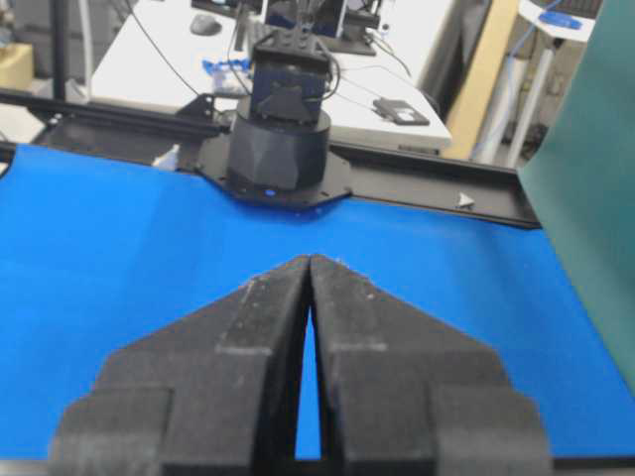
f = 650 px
[request] For my depth test, please say which of point (621, 320) and point (422, 230) is the farther object. Answer in JSON.
[reply] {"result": "point (422, 230)"}
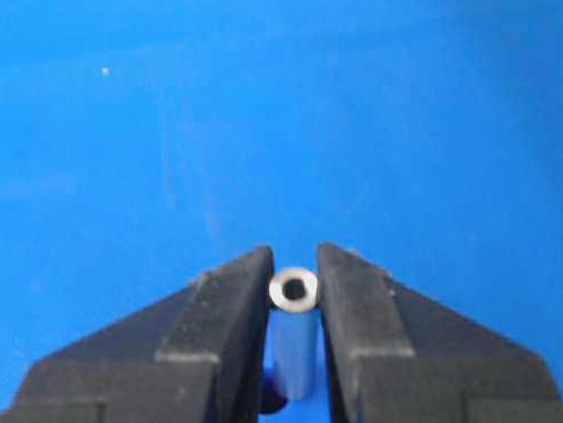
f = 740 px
[request] For my depth test, please say which of point (68, 134) and point (227, 292) is the farther object. Answer in JSON.
[reply] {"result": "point (68, 134)"}
